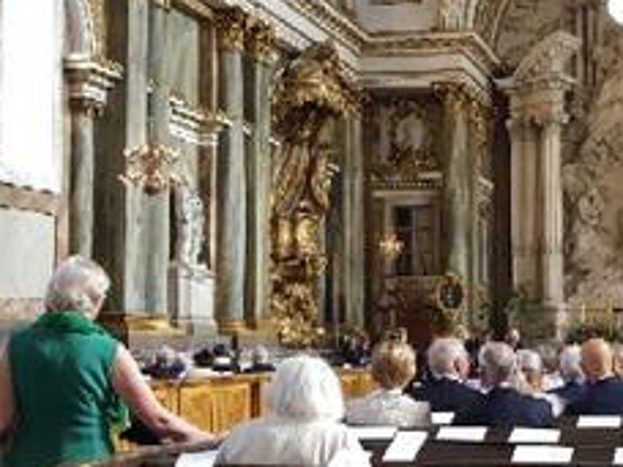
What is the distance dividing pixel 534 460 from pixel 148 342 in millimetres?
11149

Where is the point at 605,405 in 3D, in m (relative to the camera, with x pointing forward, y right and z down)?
(7.11, 1.60, 0.95)

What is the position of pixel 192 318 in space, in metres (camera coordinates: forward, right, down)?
(17.13, -1.48, 1.07)

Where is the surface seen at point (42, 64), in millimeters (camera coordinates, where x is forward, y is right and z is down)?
(14777, -2841, -1810)

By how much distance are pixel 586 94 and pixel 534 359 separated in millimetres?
17981

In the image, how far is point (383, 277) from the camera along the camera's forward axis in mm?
24290

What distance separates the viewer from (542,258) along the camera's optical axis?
25.3 meters

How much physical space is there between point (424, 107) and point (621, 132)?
417 centimetres

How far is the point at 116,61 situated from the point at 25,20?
3.94ft

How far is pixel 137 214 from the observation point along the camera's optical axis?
1577 centimetres

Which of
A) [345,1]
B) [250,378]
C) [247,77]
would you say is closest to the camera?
[250,378]

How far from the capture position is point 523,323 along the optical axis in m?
24.9

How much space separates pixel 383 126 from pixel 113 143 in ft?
32.3

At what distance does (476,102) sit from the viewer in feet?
81.5

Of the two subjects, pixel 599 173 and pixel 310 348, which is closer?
pixel 310 348

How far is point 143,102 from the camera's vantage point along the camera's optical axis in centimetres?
1584

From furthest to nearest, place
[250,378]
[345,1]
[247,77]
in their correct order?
[345,1], [247,77], [250,378]

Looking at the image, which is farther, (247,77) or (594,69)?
(594,69)

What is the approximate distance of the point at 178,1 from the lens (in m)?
17.3

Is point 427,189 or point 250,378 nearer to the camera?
point 250,378

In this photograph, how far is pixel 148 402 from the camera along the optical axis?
454cm

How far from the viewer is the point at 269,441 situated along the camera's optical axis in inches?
171

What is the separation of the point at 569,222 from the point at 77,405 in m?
22.1
